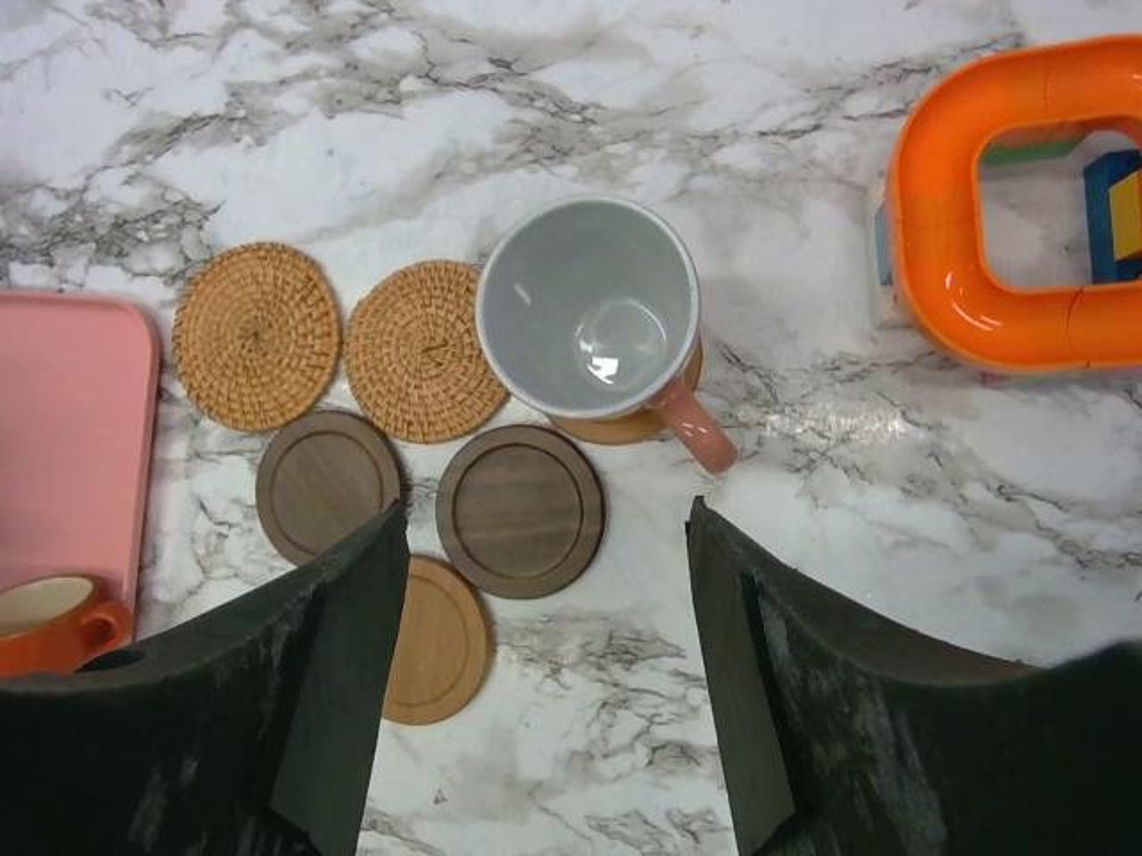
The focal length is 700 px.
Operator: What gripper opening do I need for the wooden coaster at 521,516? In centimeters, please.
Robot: 8.8 centimeters.
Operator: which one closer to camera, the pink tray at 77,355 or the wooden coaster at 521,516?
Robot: The wooden coaster.
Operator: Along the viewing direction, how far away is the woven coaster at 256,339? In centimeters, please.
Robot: 39.5 centimeters.
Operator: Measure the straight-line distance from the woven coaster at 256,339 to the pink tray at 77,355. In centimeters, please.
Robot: 12.5 centimeters.
